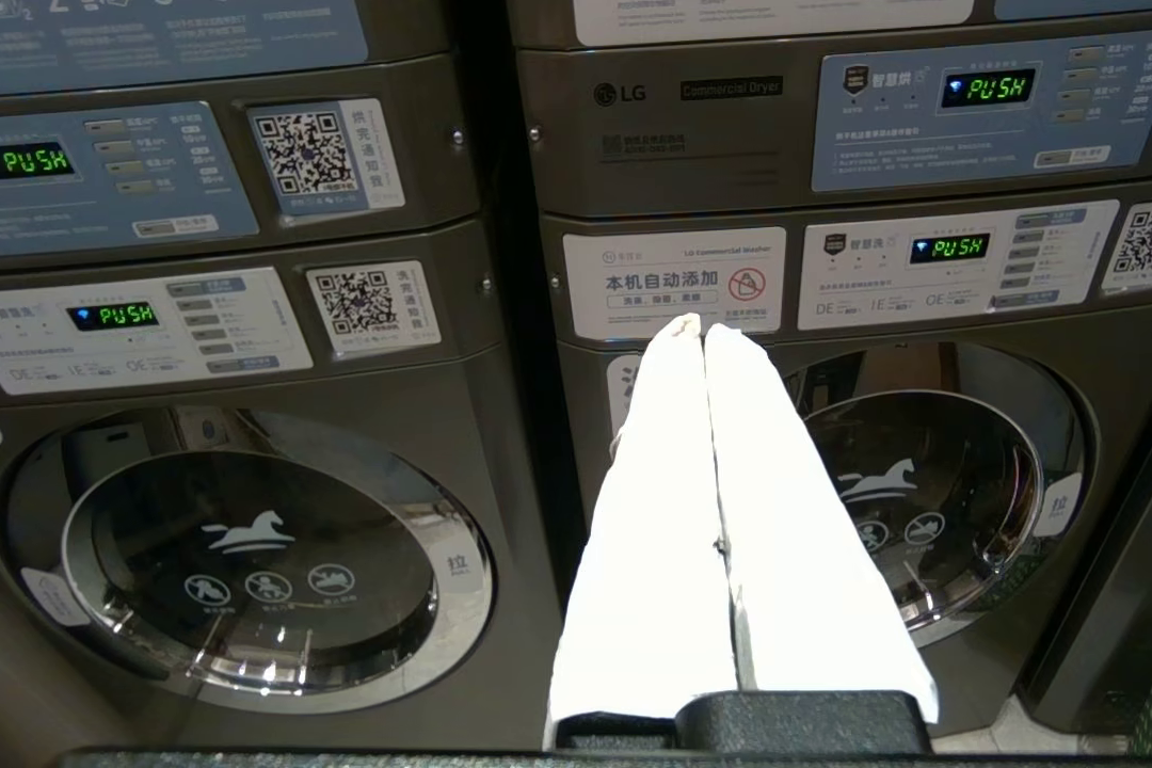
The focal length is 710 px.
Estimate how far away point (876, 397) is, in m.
0.73
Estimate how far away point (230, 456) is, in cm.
72.5
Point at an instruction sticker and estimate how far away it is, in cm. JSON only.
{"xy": [644, 278], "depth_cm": 62.4}
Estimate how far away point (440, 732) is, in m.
1.05
